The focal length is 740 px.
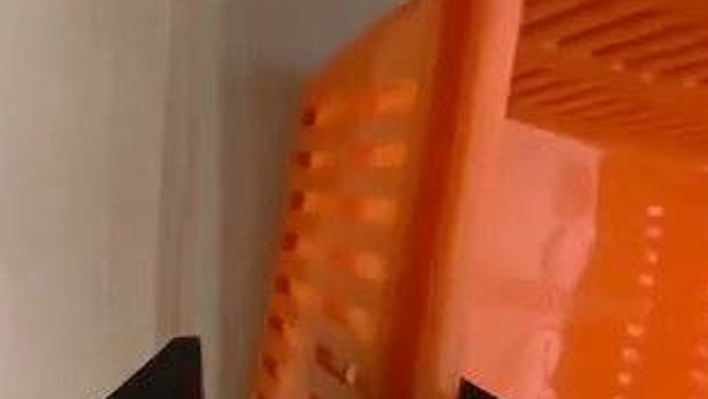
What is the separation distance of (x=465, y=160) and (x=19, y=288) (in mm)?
213

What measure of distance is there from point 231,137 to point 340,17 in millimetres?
71

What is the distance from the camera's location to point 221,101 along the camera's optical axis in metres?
0.289

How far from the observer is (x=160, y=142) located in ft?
0.906

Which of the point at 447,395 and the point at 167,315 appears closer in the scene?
the point at 447,395

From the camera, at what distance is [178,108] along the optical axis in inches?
10.98

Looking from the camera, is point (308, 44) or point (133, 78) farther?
point (308, 44)

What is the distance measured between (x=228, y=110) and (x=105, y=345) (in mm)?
103

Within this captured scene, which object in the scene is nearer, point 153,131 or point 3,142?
point 3,142

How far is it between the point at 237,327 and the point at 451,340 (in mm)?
225

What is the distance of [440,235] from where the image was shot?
0.282ft

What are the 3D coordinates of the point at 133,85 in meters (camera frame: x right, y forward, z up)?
(-0.083, 0.269, 0.043)

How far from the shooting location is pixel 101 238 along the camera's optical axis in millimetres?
265

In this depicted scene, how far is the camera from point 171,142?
0.278 m

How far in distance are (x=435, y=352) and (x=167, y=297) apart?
21.4 cm

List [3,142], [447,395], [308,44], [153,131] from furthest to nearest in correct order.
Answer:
[308,44], [153,131], [3,142], [447,395]

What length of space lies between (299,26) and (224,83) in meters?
0.041

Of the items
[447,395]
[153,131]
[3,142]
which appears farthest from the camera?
[153,131]

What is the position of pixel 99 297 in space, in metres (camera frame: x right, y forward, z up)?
(-0.096, 0.266, -0.037)

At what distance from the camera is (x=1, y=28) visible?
0.242m

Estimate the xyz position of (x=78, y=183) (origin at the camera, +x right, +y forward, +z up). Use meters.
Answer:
(-0.101, 0.259, 0.006)

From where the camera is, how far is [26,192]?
9.80 inches

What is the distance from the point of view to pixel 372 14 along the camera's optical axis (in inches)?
12.74
